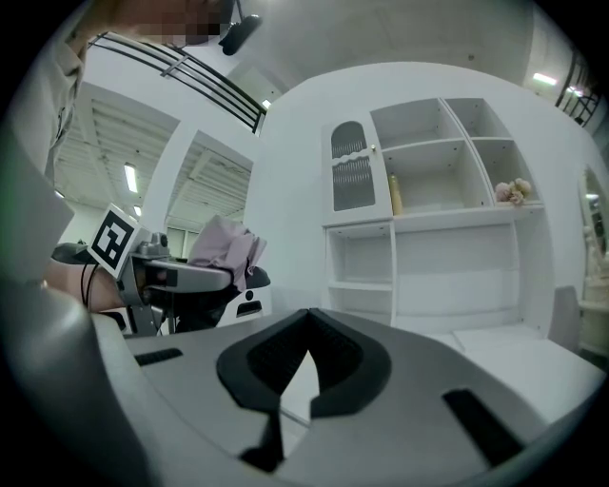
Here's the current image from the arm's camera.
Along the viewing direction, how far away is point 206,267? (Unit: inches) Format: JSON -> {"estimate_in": 6}
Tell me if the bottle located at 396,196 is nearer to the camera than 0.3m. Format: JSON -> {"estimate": false}
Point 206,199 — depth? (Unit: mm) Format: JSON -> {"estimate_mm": 3028}
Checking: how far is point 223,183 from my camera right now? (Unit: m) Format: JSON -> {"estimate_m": 2.44}
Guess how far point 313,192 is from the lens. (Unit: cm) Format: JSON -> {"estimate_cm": 102}
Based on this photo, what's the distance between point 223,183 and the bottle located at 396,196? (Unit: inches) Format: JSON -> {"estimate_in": 114}
